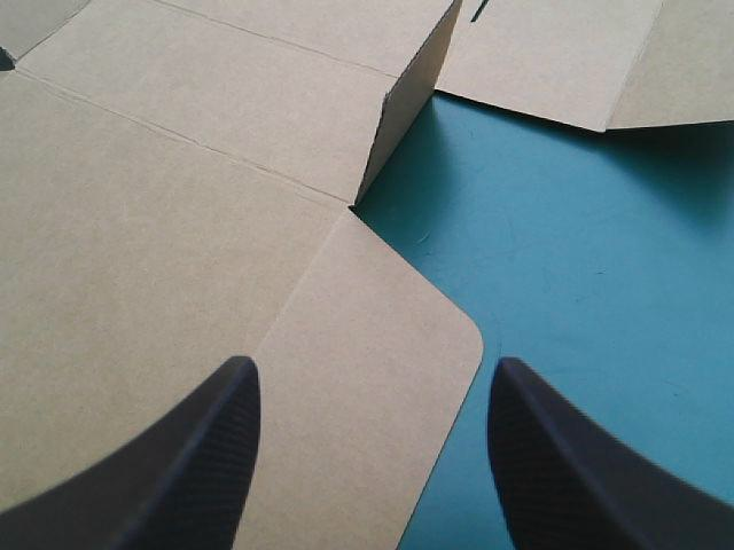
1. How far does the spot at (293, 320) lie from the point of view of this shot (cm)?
28.9
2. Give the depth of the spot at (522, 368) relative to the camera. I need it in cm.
11.3
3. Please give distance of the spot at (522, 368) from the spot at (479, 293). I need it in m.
0.175
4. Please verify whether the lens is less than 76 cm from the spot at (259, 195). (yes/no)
yes
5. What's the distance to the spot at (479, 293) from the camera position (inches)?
11.3
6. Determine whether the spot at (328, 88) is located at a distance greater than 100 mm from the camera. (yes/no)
yes
